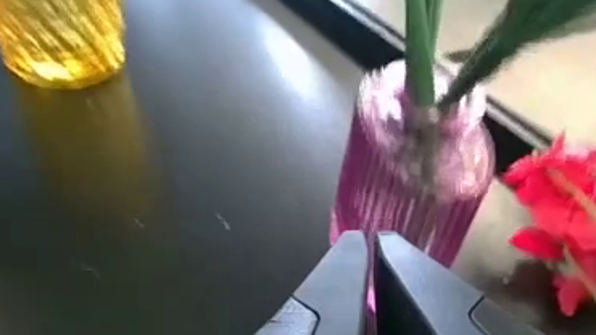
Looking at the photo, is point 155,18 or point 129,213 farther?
point 155,18

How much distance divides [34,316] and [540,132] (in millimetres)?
245

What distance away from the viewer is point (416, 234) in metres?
0.17

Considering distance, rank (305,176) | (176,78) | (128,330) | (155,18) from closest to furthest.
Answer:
1. (128,330)
2. (305,176)
3. (176,78)
4. (155,18)

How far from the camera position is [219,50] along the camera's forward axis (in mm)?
330

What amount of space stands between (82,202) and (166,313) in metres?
0.07

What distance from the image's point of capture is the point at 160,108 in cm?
27.8

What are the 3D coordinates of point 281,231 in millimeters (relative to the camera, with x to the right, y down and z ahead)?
(-7, 27, 224)

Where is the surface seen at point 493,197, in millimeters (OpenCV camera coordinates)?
(97, 15, 254)

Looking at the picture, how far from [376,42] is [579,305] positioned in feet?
0.66

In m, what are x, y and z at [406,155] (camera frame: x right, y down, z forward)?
(0.034, -0.004, 0.160)

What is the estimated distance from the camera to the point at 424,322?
0.07m

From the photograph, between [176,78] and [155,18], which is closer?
[176,78]

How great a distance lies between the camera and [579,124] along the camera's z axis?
1.82 metres

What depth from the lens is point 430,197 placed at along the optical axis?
0.528 ft

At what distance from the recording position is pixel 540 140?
267 mm

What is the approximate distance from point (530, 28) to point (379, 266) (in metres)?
0.07

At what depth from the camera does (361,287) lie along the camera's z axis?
0.08 metres

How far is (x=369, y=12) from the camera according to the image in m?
0.35

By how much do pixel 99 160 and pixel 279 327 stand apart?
0.658 feet

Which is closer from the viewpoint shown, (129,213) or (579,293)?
(579,293)

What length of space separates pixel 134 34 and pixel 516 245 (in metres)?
0.26

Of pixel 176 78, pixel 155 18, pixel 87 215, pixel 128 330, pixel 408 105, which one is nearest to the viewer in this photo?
pixel 408 105
